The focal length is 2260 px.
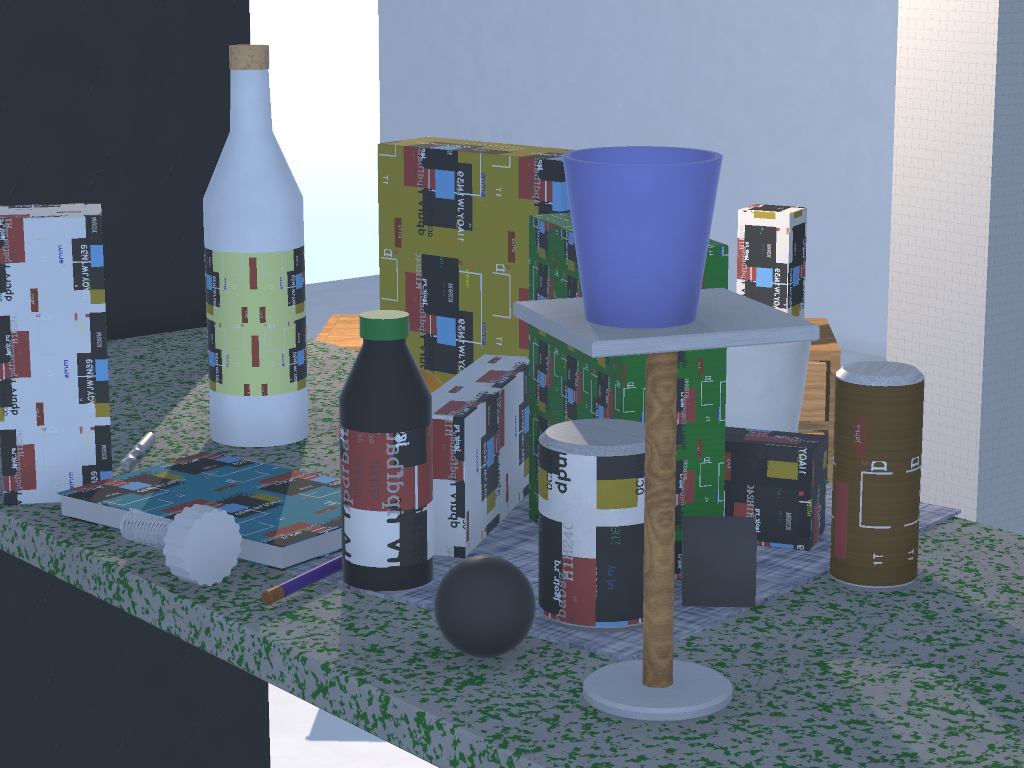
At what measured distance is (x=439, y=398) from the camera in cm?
146.6

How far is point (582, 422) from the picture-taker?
4.342 ft

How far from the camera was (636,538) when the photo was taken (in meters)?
1.281

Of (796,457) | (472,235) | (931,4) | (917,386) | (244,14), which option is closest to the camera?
(917,386)

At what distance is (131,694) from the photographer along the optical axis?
86.89 inches

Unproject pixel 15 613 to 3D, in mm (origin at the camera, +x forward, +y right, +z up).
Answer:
(2112, -464, -214)

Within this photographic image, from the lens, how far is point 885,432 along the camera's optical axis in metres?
1.346

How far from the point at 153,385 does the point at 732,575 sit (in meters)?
0.753

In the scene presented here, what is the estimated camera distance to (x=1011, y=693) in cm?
120.1

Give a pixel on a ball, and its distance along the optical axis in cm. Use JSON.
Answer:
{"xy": [484, 606], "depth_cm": 122.9}

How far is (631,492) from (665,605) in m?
0.110

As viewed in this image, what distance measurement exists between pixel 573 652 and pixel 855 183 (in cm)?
464.9

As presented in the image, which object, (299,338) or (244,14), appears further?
(244,14)

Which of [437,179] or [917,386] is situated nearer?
[917,386]

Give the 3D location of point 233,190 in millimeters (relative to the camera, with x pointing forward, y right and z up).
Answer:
(1688, -208, 145)

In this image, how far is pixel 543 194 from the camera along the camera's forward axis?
1.640m

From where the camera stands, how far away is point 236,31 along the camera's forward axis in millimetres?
2154

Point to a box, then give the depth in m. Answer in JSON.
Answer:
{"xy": [52, 352], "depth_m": 1.549}

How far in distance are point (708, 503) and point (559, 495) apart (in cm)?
13.9
